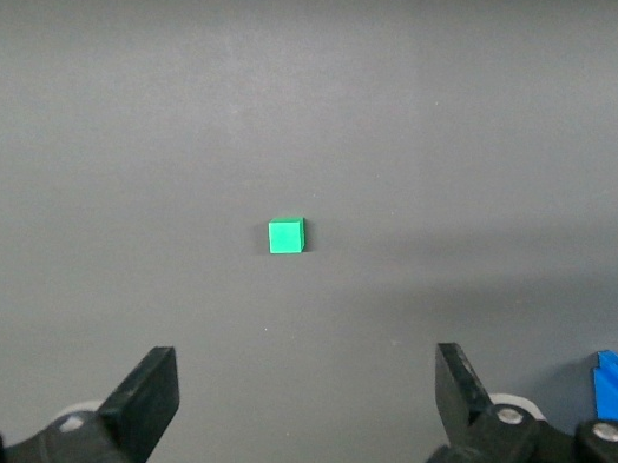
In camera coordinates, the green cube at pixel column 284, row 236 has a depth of 53 cm.
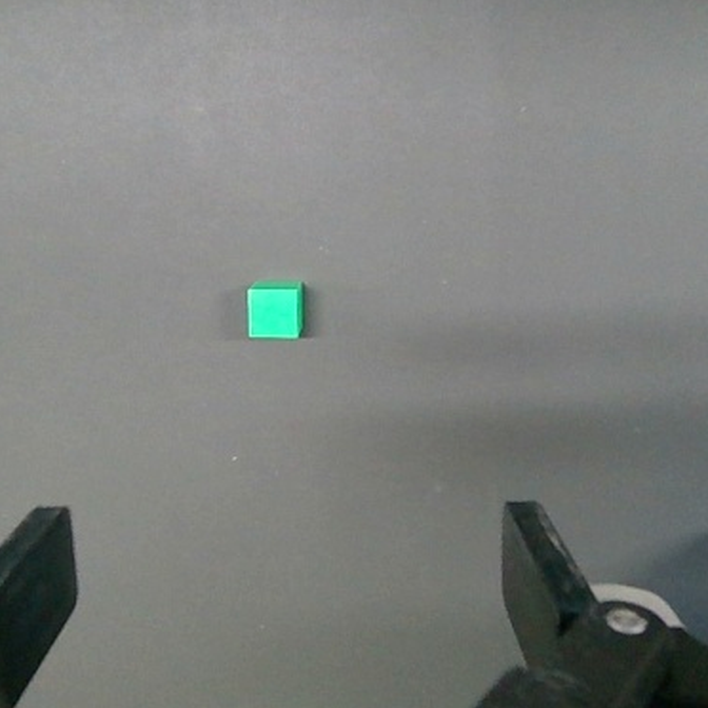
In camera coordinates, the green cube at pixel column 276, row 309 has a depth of 53 cm.
